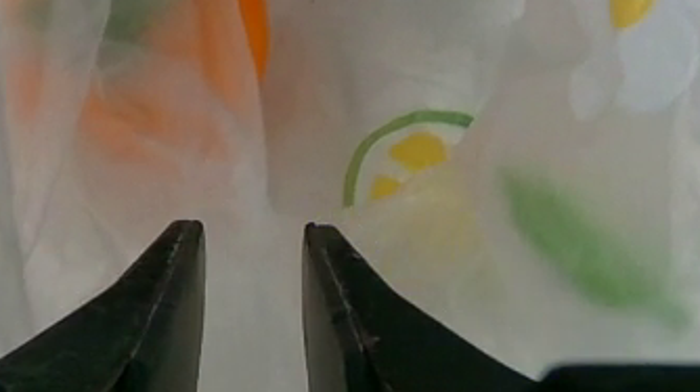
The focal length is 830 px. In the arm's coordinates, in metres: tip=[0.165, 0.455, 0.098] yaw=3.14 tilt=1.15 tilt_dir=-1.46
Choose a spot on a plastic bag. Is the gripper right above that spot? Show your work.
Plastic bag: pixel (677, 212)
Going straight down, the gripper lands at: (331, 283)
Offset right in the picture ~ 0.090 m
Offset up in the picture ~ 0.015 m
Picture right, in the arm's axes = (cos(yaw), sin(yaw)) = (cos(3.14), sin(3.14)) = (-1.000, 0.002)
Picture up, in the arm's axes = (-sin(yaw), cos(yaw)) = (-0.002, -1.000)
Move = offset right * picture right + offset up * picture up = 0.090 * (-1.000, 0.002) + 0.015 * (-0.002, -1.000) = (-0.090, -0.015) m
Target = tip + move = (0.165, 0.455) + (-0.090, -0.015) = (0.075, 0.440) m
Distance to move = sqrt((-0.090)**2 + (-0.015)**2) = 0.091 m
Lined up (within 0.02 m)? 0.091 >= 0.02, so no
